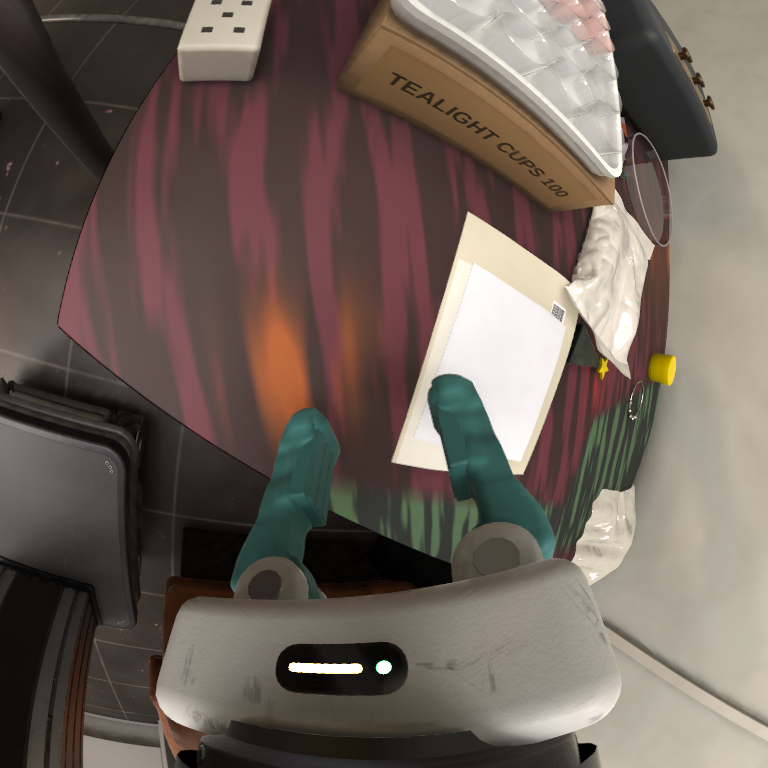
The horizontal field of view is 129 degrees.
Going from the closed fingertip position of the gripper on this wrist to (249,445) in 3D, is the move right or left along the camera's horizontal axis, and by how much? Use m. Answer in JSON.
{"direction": "left", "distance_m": 0.062}

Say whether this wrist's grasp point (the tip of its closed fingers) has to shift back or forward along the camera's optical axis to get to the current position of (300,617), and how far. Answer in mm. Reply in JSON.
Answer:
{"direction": "back", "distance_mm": 80}

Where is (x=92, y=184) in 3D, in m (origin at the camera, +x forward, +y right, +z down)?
(0.443, -0.622, -0.426)

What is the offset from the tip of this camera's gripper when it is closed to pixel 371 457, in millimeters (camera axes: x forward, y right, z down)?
(58, -6, 27)

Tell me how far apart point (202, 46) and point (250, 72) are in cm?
2.9

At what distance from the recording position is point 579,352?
0.781ft

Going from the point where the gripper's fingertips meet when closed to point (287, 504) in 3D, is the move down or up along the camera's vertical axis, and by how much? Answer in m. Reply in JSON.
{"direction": "down", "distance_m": 0.021}

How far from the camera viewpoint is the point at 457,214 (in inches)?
6.79

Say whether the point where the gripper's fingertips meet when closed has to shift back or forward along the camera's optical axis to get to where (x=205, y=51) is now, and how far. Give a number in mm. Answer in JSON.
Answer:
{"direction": "back", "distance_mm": 46}

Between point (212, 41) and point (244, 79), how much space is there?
3.0cm

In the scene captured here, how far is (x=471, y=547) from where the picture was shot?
61 millimetres

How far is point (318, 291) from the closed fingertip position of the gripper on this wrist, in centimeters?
6.7

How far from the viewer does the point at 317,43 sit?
113 millimetres

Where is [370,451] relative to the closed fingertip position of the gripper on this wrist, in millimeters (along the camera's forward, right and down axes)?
(57, -6, 23)

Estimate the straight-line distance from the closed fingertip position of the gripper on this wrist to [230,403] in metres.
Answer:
0.070

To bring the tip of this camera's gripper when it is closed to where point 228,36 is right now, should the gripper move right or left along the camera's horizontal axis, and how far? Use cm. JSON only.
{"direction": "left", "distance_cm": 6.3}

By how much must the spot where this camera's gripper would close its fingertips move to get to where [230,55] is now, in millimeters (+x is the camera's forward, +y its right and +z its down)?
(-39, -63, -149)

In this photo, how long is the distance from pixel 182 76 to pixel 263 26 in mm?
42

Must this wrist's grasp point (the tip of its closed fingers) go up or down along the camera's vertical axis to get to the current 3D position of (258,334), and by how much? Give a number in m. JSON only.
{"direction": "up", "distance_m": 0.034}

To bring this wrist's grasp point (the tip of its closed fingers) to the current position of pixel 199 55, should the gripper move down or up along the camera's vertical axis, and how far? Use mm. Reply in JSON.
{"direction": "up", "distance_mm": 148}
